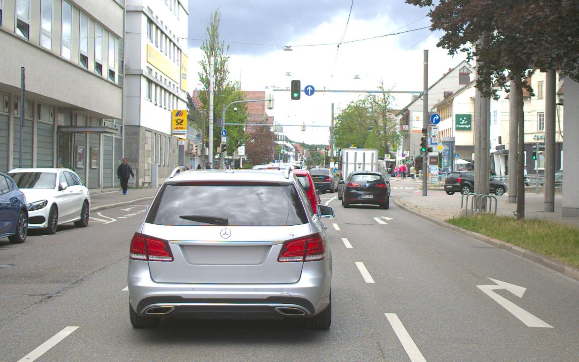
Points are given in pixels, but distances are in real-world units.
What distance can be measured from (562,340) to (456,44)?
19868 millimetres

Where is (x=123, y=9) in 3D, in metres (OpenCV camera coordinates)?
(-7.88, -8.05, 51.85)

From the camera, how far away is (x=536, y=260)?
1918 cm

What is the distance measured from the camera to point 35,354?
8876 millimetres

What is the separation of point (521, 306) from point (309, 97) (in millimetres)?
46026

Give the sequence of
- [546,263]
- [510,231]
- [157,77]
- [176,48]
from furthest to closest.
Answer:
[176,48], [157,77], [510,231], [546,263]

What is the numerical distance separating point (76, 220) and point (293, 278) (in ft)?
56.5

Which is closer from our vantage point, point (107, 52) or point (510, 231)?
point (510, 231)

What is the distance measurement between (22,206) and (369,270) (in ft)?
25.7

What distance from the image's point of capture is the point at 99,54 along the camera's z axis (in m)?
47.4

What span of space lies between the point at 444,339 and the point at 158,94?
187 feet

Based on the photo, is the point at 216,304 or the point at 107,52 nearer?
the point at 216,304

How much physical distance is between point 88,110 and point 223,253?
1594 inches

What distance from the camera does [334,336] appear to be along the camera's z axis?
388 inches

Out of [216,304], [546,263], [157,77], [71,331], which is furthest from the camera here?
[157,77]

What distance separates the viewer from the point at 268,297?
349 inches

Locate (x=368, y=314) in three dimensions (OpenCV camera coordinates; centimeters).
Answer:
(81, 137, 1131)

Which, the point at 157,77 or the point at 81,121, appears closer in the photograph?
the point at 81,121

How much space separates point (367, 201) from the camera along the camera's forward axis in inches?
1634

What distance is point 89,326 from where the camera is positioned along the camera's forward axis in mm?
10340

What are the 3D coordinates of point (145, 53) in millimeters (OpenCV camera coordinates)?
(-8094, -7081, 61526)

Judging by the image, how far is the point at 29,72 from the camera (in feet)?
115

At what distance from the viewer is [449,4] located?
29.3 metres
